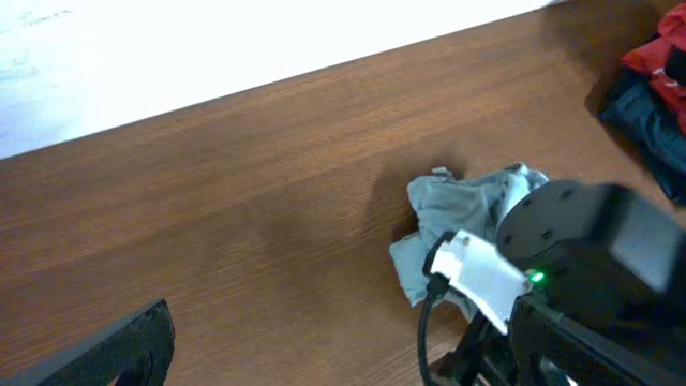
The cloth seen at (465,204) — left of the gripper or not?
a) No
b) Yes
a) No
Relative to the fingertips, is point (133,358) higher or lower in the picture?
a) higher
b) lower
b) lower
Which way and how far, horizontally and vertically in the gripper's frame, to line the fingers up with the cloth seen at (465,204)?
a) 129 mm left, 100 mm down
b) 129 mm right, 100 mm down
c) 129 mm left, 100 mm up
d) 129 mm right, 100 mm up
b) 129 mm right, 100 mm down
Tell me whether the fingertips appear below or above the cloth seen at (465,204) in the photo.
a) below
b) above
a) below
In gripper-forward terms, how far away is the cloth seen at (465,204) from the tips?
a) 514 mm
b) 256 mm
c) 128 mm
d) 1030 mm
b) 256 mm
